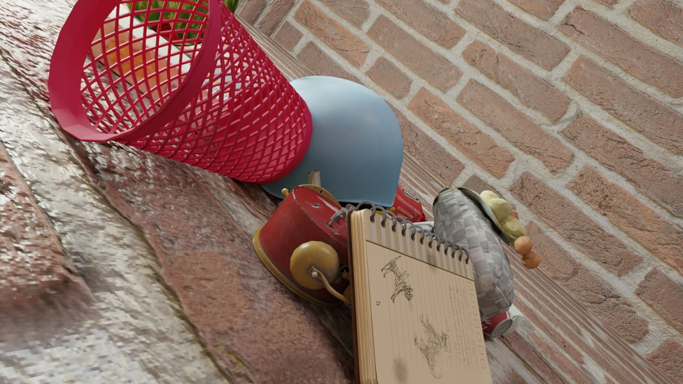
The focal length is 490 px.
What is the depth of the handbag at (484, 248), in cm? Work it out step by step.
Endpoints: (444, 188), (509, 308)
Actual span ≈ 18.5 cm
Span in pixels = √((509 - 444)² + (308 - 188)²) = 136 px
Depth = focal length · actual span / span in pixels = 490 · 18.5 / 136 = 66.7 cm
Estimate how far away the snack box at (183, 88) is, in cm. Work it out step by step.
Endpoints: (218, 0), (83, 138)
Actual span ≈ 26.4 cm
Span in pixels = √((218 - 83)² + (138 - 0)²) = 193 px
Depth = focal length · actual span / span in pixels = 490 · 26.4 / 193 = 67.0 cm
